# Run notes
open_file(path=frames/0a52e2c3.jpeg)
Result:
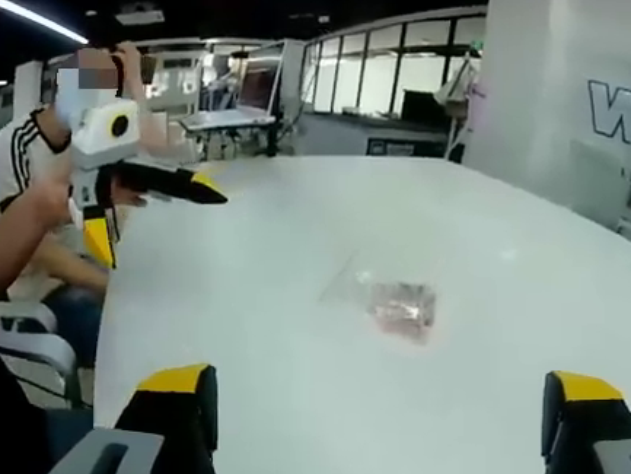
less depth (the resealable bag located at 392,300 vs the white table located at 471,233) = resealable bag
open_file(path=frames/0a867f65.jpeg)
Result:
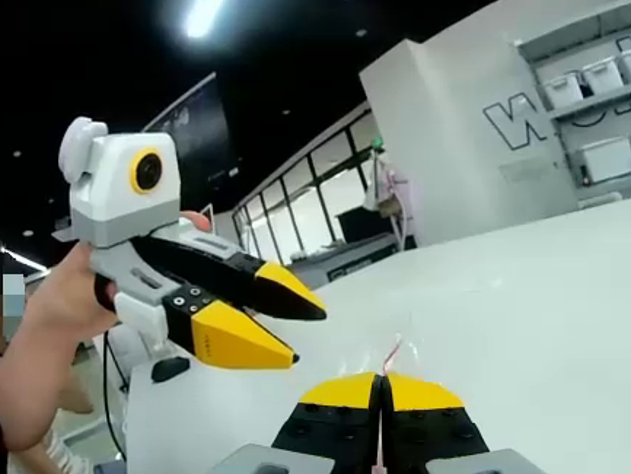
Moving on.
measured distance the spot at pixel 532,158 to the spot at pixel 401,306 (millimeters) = 2421
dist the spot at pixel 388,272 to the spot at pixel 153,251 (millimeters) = 871
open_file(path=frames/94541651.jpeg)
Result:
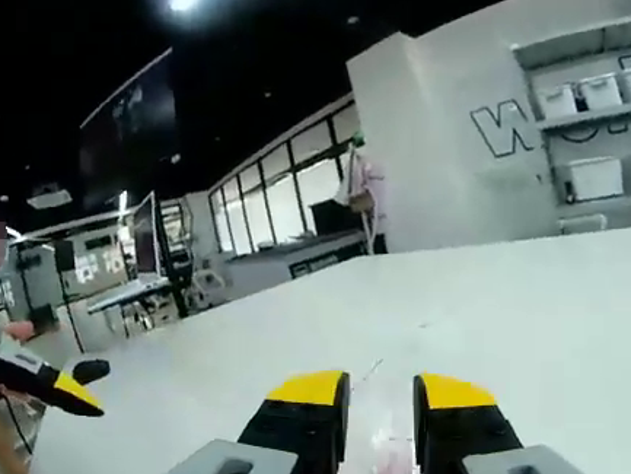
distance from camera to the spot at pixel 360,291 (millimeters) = 755
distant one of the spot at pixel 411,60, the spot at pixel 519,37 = spot at pixel 411,60
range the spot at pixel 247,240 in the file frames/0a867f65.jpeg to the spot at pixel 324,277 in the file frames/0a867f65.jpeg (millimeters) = 3917
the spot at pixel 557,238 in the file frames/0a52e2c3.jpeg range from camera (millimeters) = 548
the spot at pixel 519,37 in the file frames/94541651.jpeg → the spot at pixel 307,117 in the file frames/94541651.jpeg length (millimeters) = 3018
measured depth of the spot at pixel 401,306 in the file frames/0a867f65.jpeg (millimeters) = 562
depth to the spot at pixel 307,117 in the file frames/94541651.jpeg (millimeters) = 4194
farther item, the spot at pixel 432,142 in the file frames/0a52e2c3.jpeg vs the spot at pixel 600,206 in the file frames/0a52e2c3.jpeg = spot at pixel 432,142 in the file frames/0a52e2c3.jpeg
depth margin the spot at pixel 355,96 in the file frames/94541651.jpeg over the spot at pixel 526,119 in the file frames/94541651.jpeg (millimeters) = 858
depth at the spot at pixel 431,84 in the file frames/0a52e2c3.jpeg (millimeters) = 3515
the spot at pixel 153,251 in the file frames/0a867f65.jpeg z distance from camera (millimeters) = 202
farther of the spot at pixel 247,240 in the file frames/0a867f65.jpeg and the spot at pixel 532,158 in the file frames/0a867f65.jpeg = spot at pixel 247,240 in the file frames/0a867f65.jpeg
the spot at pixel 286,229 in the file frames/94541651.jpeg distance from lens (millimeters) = 4970
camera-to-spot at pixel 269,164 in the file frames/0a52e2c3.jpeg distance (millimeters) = 875
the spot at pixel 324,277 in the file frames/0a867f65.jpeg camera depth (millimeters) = 2544
